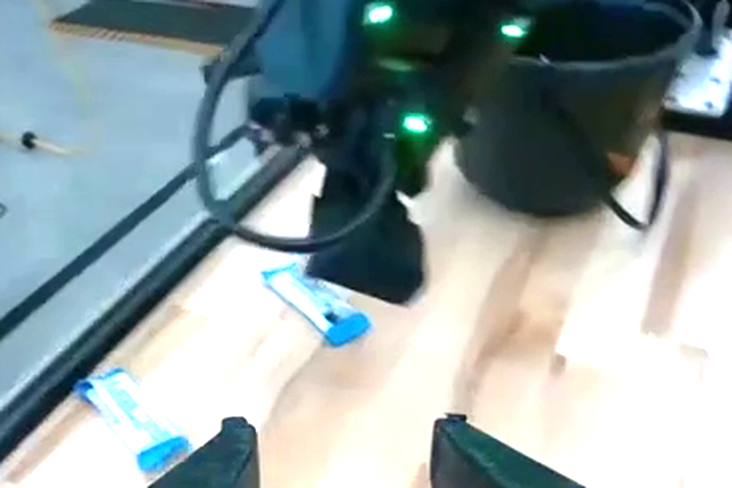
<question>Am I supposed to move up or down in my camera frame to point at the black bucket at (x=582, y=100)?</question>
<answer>Up</answer>
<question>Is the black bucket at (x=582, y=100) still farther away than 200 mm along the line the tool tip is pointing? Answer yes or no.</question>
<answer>Yes</answer>
